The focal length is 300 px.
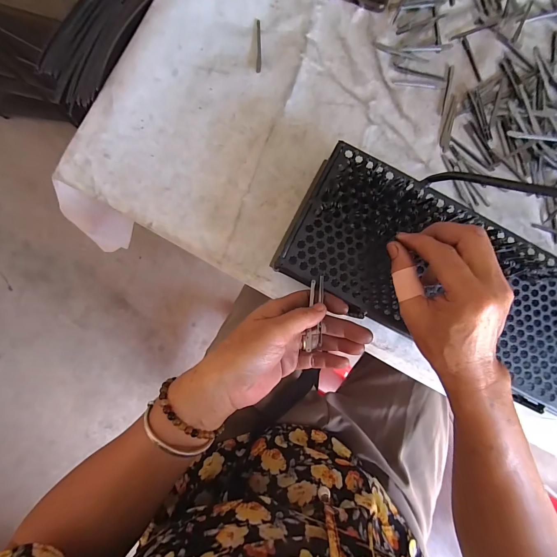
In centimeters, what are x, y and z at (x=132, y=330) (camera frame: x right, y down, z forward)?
(-45.2, 16.1, 94.0)

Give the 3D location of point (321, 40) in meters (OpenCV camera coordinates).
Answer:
(0.053, -0.293, 0.373)

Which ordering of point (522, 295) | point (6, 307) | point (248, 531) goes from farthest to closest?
point (6, 307) > point (522, 295) > point (248, 531)

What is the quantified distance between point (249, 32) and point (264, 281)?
11.97 inches

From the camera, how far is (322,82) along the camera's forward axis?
37.1 centimetres

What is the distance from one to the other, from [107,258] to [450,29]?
95.4cm

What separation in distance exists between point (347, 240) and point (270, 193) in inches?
4.63

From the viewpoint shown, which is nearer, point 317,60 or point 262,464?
point 262,464

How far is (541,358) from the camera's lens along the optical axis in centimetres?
31.0

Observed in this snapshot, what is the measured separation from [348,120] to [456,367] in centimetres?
30.0

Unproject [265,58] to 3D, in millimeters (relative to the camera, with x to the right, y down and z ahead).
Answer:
(-16, -266, 367)

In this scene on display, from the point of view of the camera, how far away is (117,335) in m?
0.930

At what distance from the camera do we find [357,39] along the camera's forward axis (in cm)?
37.8

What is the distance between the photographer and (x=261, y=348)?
23.6 centimetres

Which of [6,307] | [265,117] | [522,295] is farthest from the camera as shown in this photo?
[6,307]

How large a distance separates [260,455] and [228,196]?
0.960ft

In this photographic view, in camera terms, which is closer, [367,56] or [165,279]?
[367,56]

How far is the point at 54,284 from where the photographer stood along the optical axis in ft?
3.015

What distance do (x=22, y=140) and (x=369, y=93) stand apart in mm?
1272

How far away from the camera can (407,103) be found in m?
0.378

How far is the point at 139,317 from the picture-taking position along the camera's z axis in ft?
3.104

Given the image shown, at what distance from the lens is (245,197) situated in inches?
14.04

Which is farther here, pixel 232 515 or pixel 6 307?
pixel 6 307
